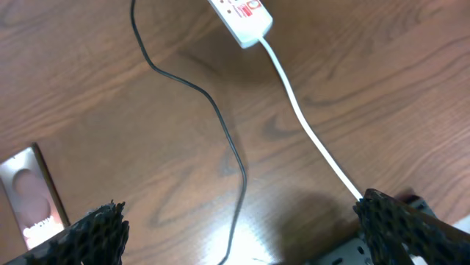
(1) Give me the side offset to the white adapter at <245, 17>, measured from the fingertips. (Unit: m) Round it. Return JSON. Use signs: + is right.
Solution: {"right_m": 0.02}
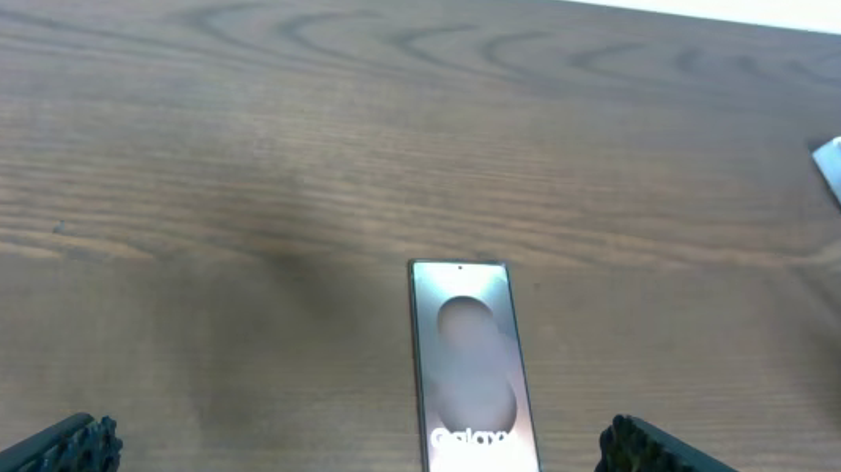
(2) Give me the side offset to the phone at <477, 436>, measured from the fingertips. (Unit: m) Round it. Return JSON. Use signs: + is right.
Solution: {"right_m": 0.08}
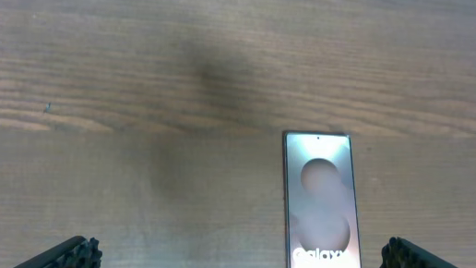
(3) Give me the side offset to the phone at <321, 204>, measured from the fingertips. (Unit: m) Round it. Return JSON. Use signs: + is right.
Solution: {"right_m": 0.09}
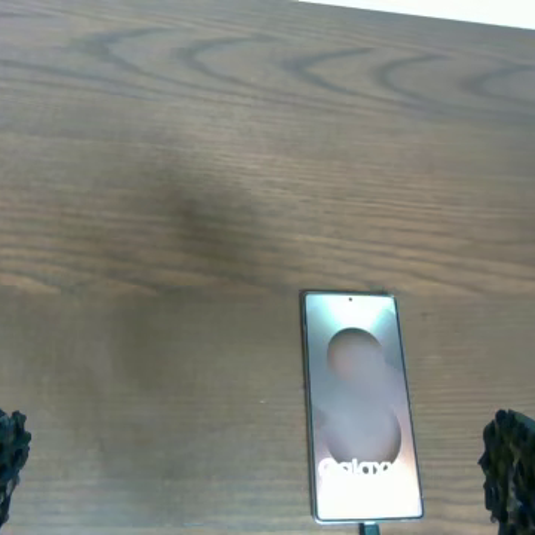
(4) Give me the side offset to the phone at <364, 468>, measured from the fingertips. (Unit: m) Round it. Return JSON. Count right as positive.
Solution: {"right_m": 0.08}
